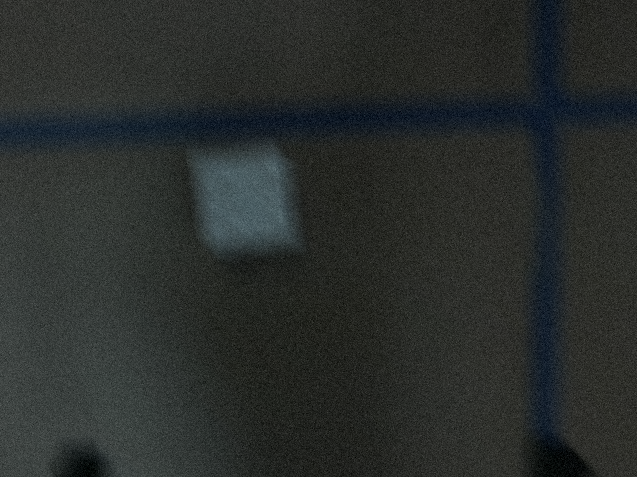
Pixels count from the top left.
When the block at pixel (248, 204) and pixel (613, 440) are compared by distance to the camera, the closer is the block at pixel (248, 204).
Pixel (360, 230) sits 26.9 centimetres from the camera.
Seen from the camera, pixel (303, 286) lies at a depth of 27.1 centimetres.
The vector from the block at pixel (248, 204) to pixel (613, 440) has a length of 18.2 centimetres.
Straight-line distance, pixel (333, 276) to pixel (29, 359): 12.3 centimetres.
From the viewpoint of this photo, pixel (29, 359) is 26.3 centimetres away.
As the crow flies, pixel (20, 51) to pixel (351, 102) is 12.3 centimetres.
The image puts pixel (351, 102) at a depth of 25.9 centimetres.
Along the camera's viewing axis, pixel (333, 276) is 27.1 centimetres out.
